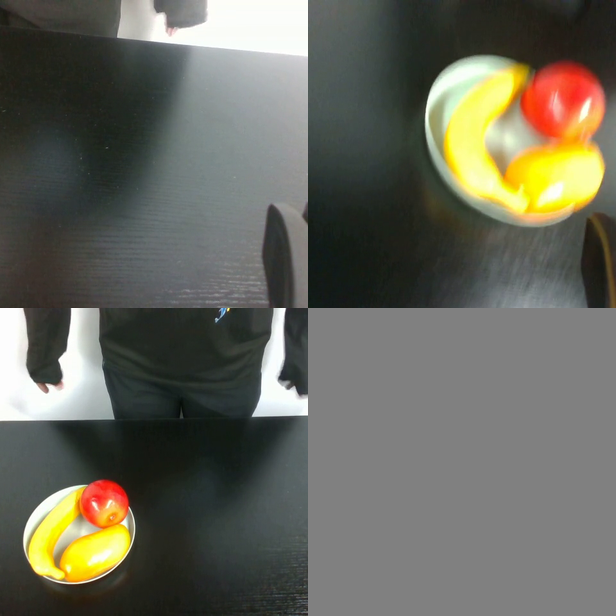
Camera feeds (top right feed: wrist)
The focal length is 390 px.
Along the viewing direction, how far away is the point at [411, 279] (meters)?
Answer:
The point at [411, 279] sits about 0.301m away.
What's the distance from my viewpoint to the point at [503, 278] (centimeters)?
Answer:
32.2cm.
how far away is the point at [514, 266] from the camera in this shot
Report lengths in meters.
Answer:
Somewhere near 0.330m.
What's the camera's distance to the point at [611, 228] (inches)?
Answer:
Approximately 3.7in.
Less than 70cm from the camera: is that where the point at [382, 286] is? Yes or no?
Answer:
yes
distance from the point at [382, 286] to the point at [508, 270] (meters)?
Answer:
Approximately 0.105m.
